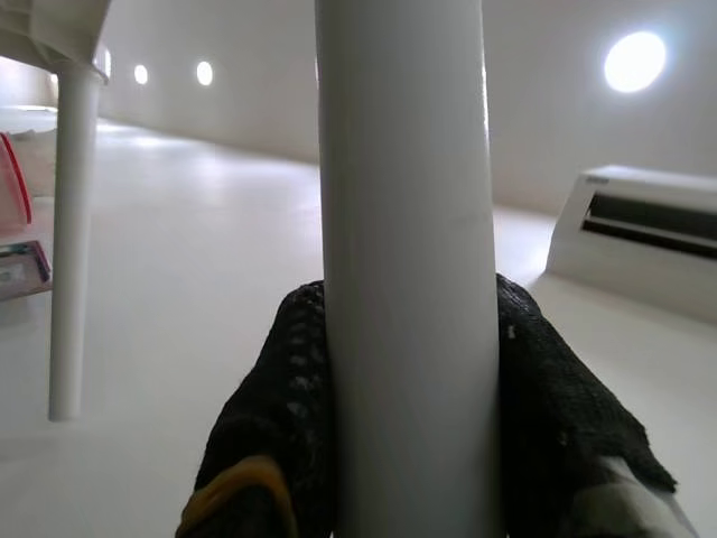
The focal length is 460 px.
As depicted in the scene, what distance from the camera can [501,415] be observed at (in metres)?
0.068

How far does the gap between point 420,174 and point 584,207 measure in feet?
1.600

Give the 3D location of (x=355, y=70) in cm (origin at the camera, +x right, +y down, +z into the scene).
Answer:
(0.0, -2.8, 6.5)

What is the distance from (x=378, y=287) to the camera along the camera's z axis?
0.212 feet

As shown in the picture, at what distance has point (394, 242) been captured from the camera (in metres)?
0.064

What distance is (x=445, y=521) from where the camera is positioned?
0.063 metres

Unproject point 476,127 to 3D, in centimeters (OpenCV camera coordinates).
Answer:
(1.8, -2.0, 6.7)

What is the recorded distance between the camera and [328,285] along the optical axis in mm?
71

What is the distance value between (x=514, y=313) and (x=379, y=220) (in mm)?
26

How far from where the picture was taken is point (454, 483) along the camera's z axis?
0.063m

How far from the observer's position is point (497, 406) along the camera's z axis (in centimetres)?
6.7

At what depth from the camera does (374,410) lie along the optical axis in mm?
64

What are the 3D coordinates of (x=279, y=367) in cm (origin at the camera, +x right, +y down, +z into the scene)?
(-1.1, 1.4, 6.2)

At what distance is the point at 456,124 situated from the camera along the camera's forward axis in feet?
0.212

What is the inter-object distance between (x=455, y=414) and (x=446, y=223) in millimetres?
27

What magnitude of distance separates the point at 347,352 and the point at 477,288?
0.021m
